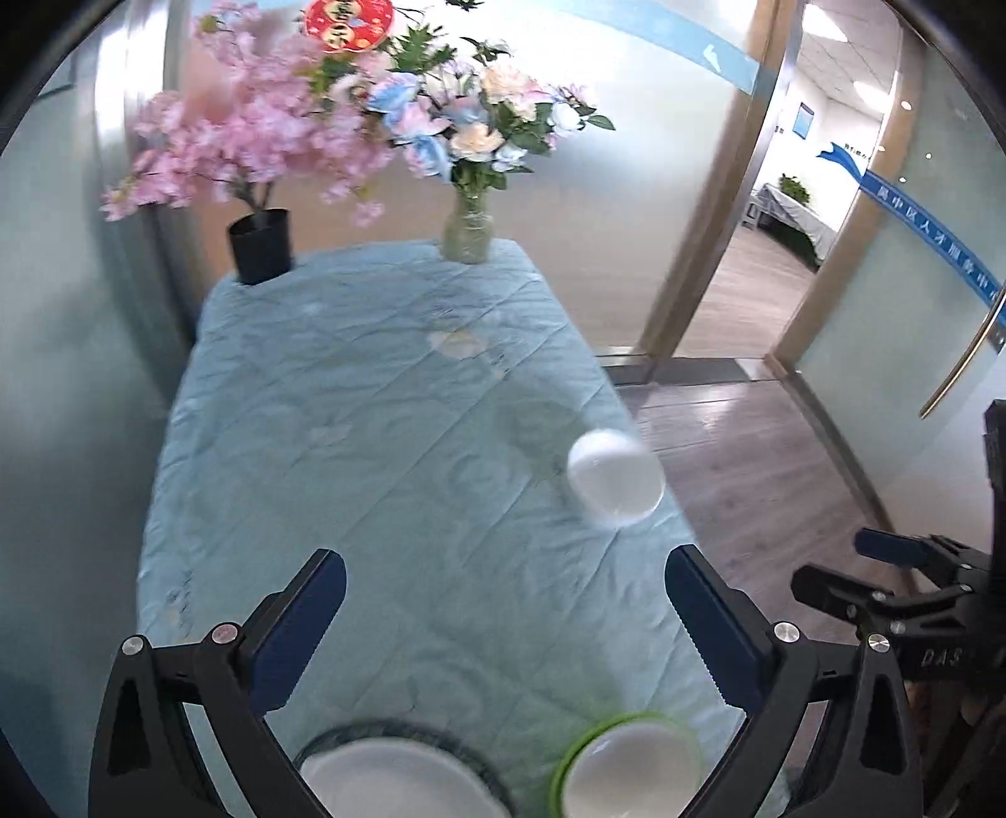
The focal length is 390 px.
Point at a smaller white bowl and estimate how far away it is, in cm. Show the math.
Pixel: (613, 472)
Endpoints: (586, 432), (645, 519)
Size in the image = sqrt((645 - 586)^2 + (519 - 432)^2) = 105 px
Real size: about 10.1 cm
Distance = focal length * real size / size in the image = 390 * 10.1 / 105 = 37.5 cm
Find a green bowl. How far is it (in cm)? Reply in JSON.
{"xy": [602, 728], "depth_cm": 22.1}
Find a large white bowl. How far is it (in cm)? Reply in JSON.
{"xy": [634, 754], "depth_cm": 21.3}
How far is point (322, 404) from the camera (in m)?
0.41
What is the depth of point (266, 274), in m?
0.56
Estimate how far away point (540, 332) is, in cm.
55.6
